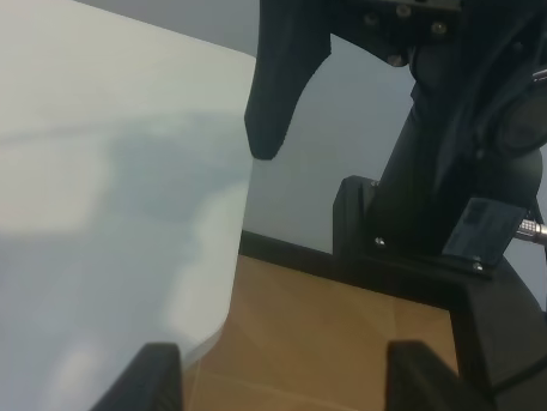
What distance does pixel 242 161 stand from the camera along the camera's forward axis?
0.595 metres

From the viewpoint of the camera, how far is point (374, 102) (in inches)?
51.88

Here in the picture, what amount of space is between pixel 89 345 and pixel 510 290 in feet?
0.859

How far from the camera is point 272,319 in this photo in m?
1.528

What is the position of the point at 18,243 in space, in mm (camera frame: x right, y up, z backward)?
(-162, -24, -464)

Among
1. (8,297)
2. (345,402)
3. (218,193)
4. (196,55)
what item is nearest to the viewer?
(8,297)

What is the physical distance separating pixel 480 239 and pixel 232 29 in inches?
32.36

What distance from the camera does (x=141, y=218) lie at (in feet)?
1.675

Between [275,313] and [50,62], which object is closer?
[50,62]

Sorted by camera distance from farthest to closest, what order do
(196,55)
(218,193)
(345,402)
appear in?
1. (345,402)
2. (196,55)
3. (218,193)

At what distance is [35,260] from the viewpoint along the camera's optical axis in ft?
1.501

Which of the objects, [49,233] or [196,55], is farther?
[196,55]

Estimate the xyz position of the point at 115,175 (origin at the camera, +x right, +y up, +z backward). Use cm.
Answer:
(-11.8, 2.2, -53.9)

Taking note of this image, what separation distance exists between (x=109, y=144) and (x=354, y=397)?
1.009 m

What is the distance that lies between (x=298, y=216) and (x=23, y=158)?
3.318ft

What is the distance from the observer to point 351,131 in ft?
4.469

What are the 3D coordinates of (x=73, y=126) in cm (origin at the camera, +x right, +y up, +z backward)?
(-15.7, 6.2, -57.1)

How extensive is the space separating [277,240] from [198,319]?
1.157 meters

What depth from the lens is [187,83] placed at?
666 mm

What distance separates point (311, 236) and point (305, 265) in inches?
5.09

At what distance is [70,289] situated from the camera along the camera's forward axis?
0.447 metres

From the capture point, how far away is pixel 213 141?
60.5 cm
